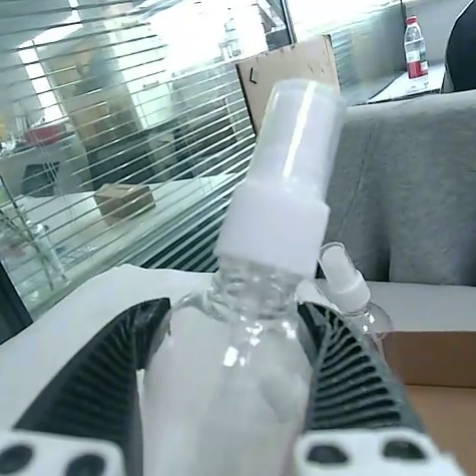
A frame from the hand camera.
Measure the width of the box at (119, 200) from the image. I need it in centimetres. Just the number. 7.3
